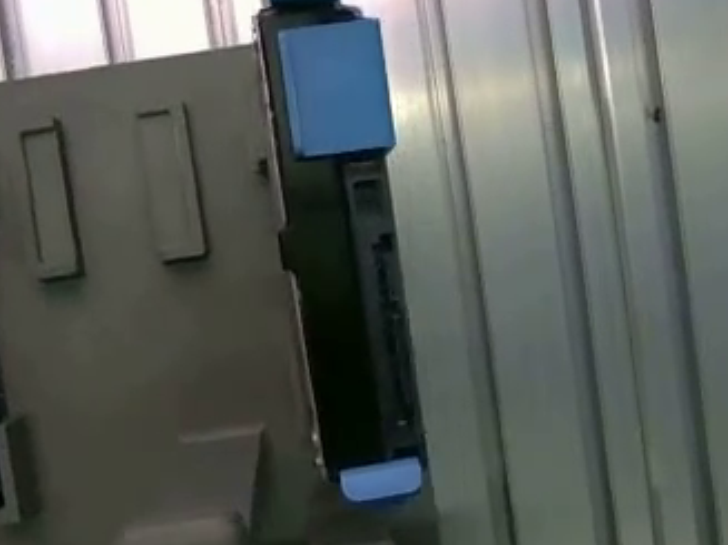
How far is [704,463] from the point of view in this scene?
35.8 cm

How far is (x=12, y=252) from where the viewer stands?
323mm

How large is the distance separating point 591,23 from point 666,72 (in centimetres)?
3.5

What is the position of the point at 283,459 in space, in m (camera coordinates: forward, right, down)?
(0.335, -0.031, 0.071)

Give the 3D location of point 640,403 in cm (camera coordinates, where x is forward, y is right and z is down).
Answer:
(35.6, 10.8, 5.2)

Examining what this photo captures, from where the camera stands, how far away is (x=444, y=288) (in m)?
0.346

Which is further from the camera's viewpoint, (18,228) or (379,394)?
(18,228)

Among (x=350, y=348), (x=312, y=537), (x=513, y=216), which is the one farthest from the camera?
(x=513, y=216)

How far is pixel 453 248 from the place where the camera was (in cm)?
34.6

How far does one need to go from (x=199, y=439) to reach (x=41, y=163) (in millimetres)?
118

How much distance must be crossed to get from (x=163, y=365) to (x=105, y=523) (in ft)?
0.214

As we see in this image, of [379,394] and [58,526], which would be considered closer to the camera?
[379,394]

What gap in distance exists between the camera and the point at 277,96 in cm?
18.2

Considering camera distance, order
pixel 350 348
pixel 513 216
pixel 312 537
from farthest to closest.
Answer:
1. pixel 513 216
2. pixel 312 537
3. pixel 350 348

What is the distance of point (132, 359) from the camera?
328mm

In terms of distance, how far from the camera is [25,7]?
0.329 metres

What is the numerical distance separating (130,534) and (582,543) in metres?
0.214

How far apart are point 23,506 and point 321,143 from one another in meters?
0.207

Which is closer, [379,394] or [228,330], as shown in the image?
[379,394]

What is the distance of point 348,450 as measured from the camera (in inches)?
7.28

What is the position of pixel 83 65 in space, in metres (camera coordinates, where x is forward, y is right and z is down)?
(0.331, -0.107, -0.079)

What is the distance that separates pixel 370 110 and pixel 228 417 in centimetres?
18.3

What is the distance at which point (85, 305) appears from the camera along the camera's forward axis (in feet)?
1.069
